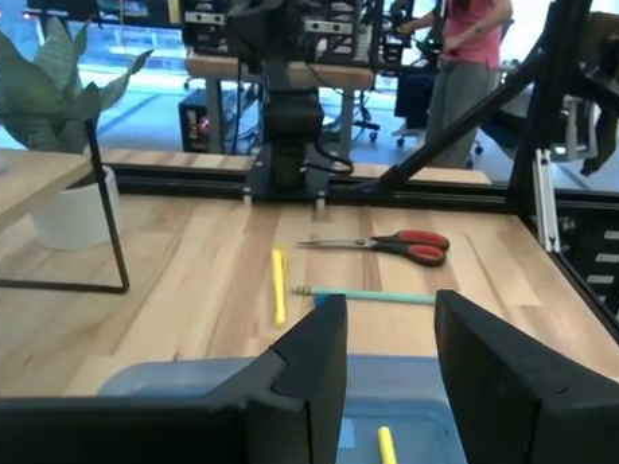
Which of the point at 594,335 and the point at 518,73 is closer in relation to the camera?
the point at 594,335

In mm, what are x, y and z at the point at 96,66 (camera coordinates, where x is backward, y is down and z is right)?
(-3691, -1341, -1717)

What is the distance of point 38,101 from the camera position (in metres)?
0.449

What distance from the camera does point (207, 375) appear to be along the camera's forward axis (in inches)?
13.71

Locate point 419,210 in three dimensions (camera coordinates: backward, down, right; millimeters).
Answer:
(-655, -33, 168)

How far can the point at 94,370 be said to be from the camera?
375 mm

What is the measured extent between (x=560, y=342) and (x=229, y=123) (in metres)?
1.882

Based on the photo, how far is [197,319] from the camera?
1.421 feet

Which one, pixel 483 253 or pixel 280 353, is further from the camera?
pixel 483 253

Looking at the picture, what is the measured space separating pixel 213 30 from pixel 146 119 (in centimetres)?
324.8

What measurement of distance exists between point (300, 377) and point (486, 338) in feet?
0.114

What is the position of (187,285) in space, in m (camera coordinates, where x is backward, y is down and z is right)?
(-0.479, 0.058, -0.129)

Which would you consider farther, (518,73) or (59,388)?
(518,73)

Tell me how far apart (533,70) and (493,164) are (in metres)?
2.459

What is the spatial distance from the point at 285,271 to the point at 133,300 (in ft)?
0.526

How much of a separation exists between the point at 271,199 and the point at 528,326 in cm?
39.0

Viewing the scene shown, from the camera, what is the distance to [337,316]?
0.090 metres

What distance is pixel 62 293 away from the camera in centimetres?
46.4

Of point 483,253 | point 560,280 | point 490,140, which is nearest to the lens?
point 560,280

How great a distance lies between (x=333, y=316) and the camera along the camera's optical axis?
90mm

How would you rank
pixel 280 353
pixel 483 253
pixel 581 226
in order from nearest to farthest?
pixel 280 353 < pixel 483 253 < pixel 581 226

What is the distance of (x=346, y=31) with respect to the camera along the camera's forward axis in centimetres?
45.1

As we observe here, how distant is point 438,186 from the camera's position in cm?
69.0
